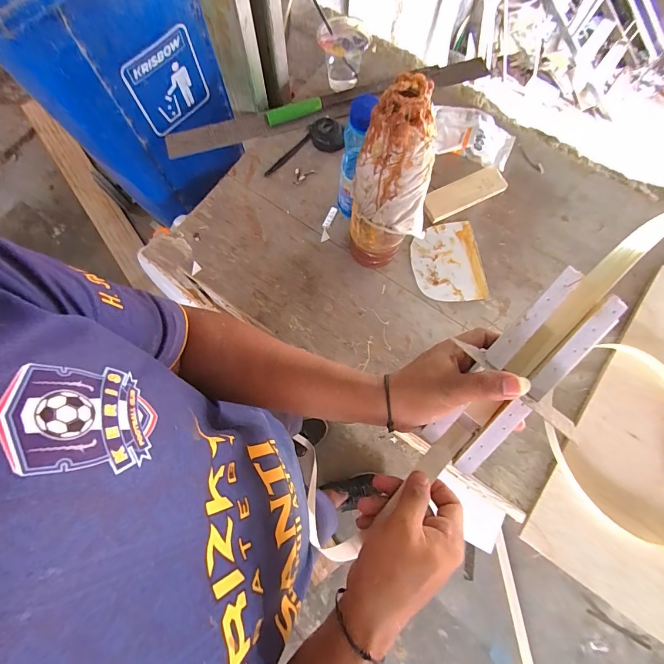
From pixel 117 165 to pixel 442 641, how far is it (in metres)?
1.814

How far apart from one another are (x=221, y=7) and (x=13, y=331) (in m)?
0.618

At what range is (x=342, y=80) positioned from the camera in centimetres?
71.1

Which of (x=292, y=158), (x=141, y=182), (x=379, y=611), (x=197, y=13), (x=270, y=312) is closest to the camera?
(x=379, y=611)

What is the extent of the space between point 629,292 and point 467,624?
1163 mm

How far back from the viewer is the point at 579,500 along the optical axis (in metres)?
0.517

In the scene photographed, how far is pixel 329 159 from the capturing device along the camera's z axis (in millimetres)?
667

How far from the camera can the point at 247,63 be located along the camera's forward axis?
0.598 metres

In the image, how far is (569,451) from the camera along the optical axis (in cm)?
53.6

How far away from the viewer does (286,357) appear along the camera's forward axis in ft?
1.099

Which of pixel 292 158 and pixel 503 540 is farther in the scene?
pixel 503 540

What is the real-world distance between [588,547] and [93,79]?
1256 mm

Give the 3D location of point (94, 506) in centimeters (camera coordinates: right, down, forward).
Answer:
(-10.7, 7.9, 15.9)

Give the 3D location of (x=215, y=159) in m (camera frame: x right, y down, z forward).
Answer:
(-0.346, -0.514, 1.048)

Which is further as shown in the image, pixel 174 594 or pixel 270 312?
pixel 270 312

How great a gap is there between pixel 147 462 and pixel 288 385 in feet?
0.490

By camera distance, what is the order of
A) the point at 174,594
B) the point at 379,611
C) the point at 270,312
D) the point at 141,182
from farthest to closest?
1. the point at 141,182
2. the point at 270,312
3. the point at 379,611
4. the point at 174,594

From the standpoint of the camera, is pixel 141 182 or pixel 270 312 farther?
pixel 141 182

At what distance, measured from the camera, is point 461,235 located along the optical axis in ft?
2.074

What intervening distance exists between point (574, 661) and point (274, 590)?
1.532 m

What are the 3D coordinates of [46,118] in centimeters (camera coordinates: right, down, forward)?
(-129.6, -97.0, 159.8)

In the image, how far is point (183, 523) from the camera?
0.205 m

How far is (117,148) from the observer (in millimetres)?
974
